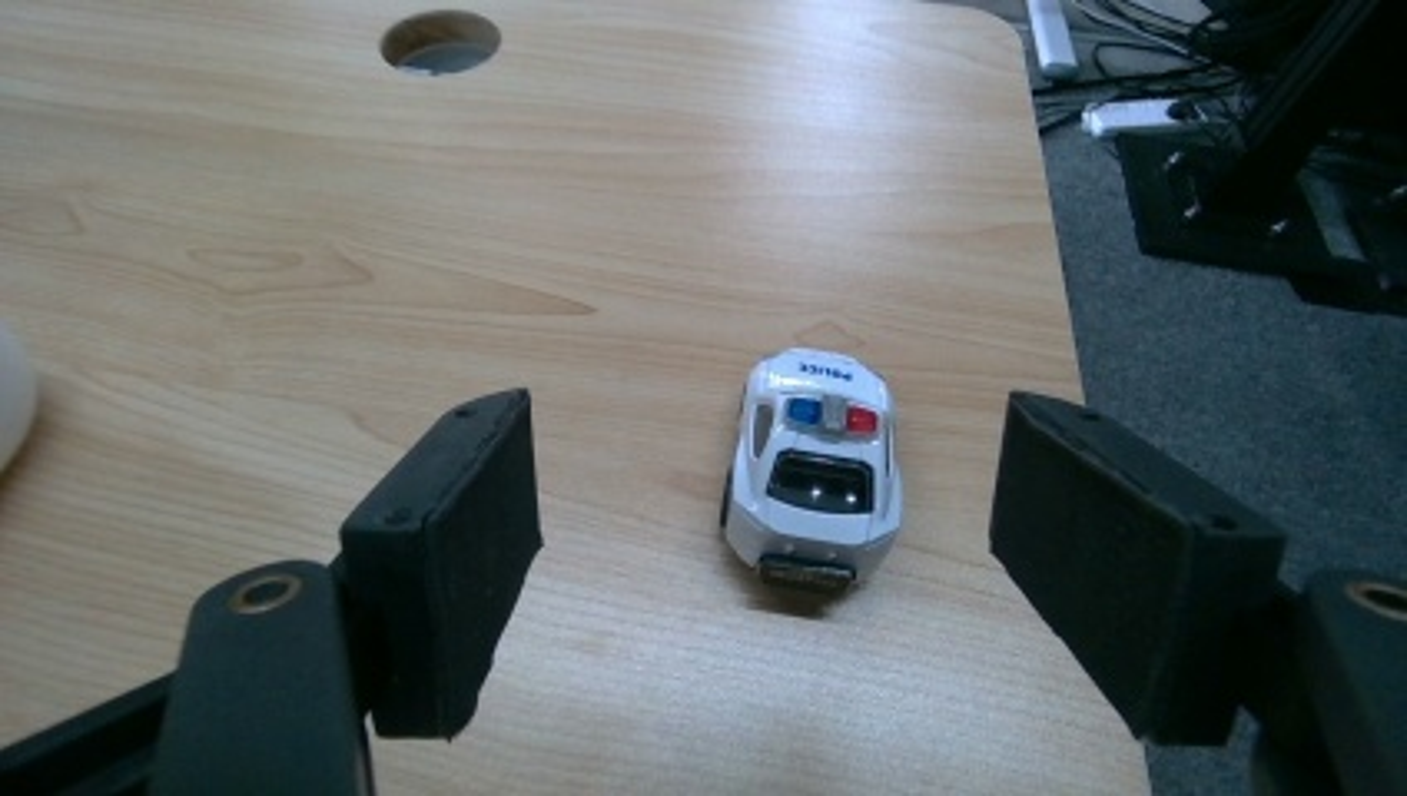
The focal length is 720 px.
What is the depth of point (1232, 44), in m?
1.355
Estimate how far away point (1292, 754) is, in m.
0.062
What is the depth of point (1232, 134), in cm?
117.5
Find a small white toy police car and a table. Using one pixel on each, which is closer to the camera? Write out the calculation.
Small white toy police car: pixel (814, 469), depth ≈ 16.5 cm
Table: pixel (413, 250), depth ≈ 23.7 cm
Comparison: 16.5 < 23.7
Answer: small white toy police car
